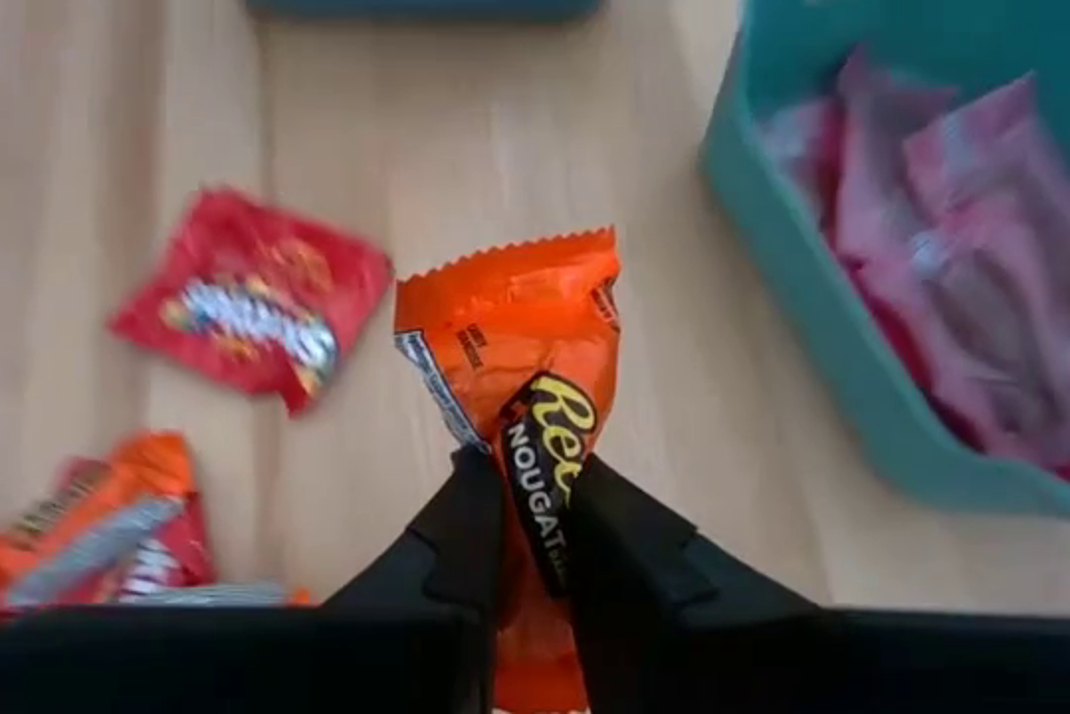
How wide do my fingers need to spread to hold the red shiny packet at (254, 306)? 8.1 cm
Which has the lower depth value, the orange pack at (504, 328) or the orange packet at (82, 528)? the orange pack
